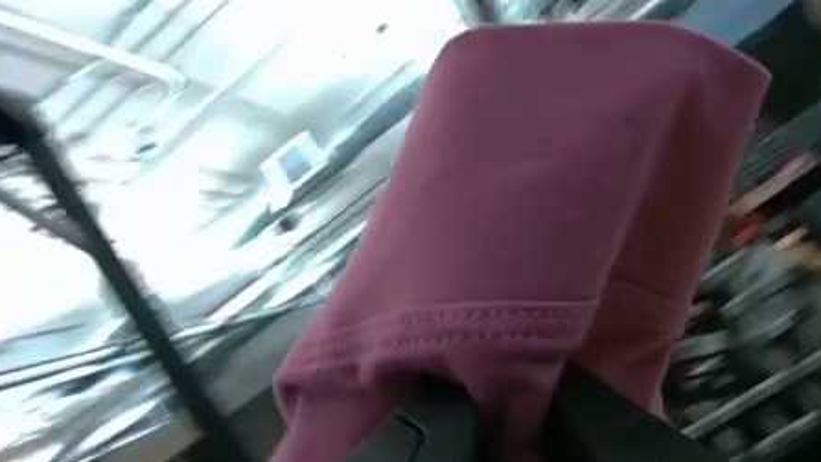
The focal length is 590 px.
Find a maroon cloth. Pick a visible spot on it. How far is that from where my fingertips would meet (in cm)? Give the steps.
Where the fingertips would meet: at (493, 362), depth ≈ 10.9 cm
Maroon cloth: at (527, 264), depth ≈ 8.8 cm
Ahead = object depth - fingertip depth = 8.8 - 10.9 = -2.1 cm
Right of the fingertips ≈ 0.3 cm
Down from the fingertips ≈ -1.8 cm
Distance = √(ahead² + right² + down²) = √((-2.1)² + 0.3² + (-1.8)²) = 2.8 cm
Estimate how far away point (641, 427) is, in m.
0.069
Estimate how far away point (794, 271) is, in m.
2.156
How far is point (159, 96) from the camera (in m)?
3.101
